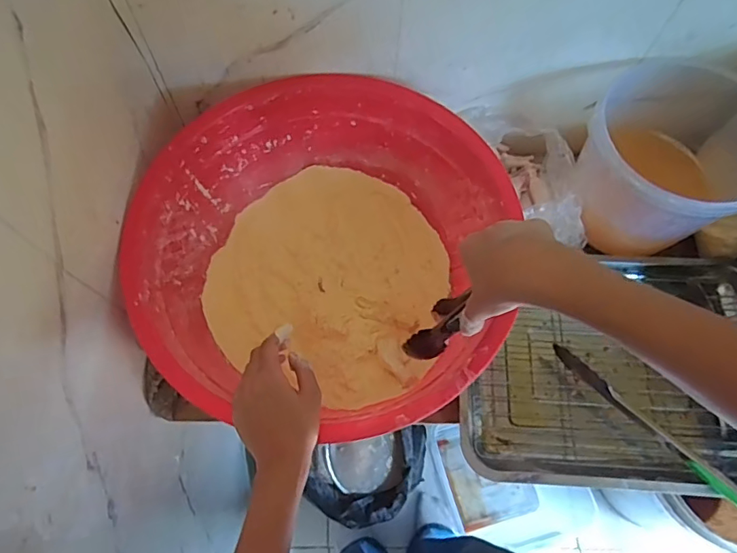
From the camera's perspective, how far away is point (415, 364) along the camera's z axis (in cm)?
59.8

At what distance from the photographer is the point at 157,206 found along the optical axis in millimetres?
579

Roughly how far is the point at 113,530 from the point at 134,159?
417mm

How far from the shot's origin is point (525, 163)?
0.736 m

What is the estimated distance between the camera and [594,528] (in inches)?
48.46

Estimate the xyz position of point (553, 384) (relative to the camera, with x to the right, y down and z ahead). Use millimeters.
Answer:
(237, 139, 663)

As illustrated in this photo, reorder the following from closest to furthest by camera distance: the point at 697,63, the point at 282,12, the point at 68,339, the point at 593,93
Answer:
the point at 68,339, the point at 282,12, the point at 697,63, the point at 593,93

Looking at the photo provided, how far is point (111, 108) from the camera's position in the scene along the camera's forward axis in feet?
1.756

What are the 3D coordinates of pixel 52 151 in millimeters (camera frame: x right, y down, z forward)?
(-280, -111, 431)

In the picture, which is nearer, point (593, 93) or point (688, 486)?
point (688, 486)

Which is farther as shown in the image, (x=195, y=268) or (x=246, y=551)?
(x=195, y=268)

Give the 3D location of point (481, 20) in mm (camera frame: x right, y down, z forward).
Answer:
(129, -293, 584)

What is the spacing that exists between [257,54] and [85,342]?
387 millimetres

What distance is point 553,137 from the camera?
0.691 meters

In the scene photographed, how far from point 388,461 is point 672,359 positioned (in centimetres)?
91.1

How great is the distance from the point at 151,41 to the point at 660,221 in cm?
63.4

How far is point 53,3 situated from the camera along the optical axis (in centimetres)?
42.9

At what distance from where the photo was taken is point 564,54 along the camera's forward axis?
63.6 centimetres

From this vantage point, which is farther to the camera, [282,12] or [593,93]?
[593,93]

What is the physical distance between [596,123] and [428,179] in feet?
0.680

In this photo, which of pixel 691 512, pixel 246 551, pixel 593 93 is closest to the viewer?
pixel 246 551

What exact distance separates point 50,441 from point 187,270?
0.267m

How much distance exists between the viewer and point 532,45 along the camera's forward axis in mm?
629
